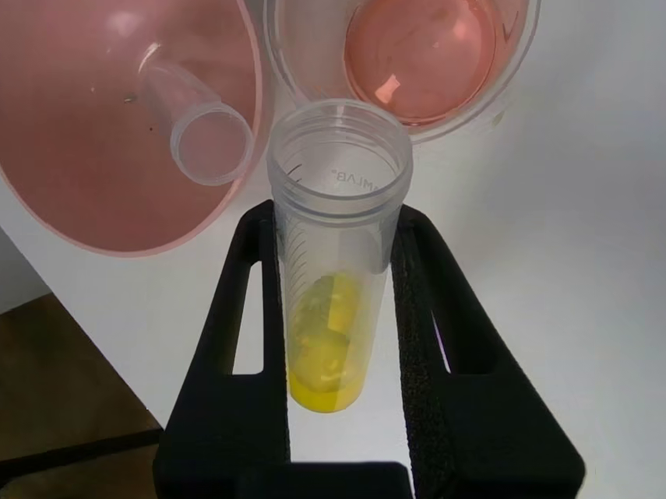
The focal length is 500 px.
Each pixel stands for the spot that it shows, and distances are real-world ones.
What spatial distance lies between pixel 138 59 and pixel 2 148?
3.41 inches

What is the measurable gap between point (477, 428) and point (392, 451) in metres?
0.255

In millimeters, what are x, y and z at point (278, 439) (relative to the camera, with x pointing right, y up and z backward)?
(-8, -27, -71)

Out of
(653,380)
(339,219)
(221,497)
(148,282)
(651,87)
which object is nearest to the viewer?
(221,497)

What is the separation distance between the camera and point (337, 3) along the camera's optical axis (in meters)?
0.249

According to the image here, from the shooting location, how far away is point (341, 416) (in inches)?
12.23

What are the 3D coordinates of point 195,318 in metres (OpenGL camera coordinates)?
(-0.090, -0.045, -0.320)

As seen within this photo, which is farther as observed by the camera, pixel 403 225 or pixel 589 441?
pixel 589 441

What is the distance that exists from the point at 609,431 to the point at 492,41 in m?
0.206

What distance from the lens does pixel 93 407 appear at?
55.11 inches

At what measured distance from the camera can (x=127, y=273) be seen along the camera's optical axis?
1.064ft

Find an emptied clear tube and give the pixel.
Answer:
(191, 125)

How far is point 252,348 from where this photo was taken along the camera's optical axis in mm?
315

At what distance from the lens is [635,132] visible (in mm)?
237

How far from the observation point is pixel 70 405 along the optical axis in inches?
56.03

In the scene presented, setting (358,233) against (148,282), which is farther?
(148,282)

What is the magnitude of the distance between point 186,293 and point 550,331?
0.211 m

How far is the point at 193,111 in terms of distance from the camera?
0.185m
